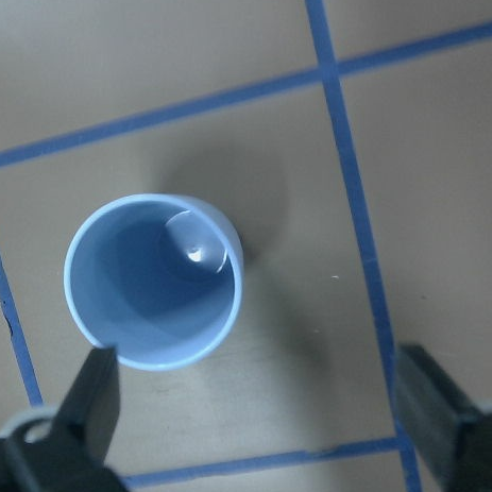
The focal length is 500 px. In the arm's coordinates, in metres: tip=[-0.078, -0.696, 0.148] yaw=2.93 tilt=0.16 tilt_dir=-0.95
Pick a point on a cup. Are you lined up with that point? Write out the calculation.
Cup: at (153, 275)
Where the gripper would land: (273, 276)
Gap right in the picture ~ -0.072 m
Gap up in the picture ~ 0.003 m
Picture right, in the arm's axes = (cos(yaw), sin(yaw)) = (cos(2.93), sin(2.93)) = (-0.978, 0.210)
Picture up, in the arm's axes = (-sin(yaw), cos(yaw)) = (-0.210, -0.978)
Move = gap right * picture right + gap up * picture up = -0.072 * (-0.978, 0.210) + 0.003 * (-0.210, -0.978) = (0.070, -0.018) m
Target = tip + move = (-0.078, -0.696) + (0.070, -0.018) = (-0.008, -0.714) m
Distance to move = sqrt(0.070**2 + (-0.018)**2) = 0.072 m
Lined up (within 0.02 m)? 0.072 >= 0.02, so no
